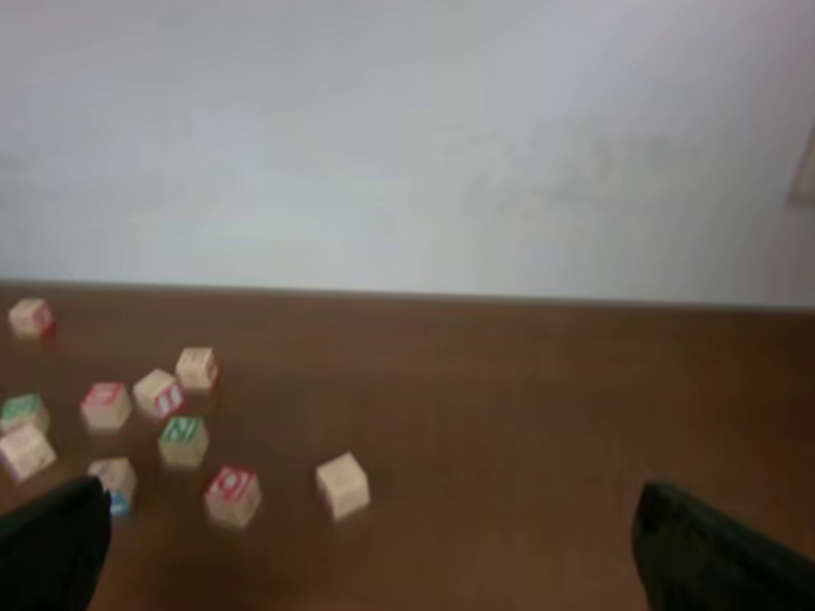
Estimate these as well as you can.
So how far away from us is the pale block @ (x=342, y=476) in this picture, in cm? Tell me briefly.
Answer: The camera is separated from the pale block @ (x=342, y=476) by 42.5 cm.
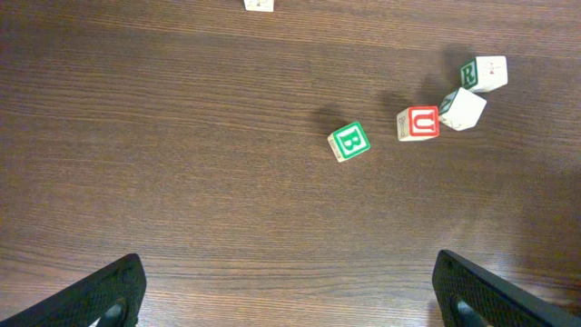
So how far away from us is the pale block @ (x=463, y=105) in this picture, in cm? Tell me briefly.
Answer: The camera is separated from the pale block @ (x=463, y=105) by 29.7 cm.
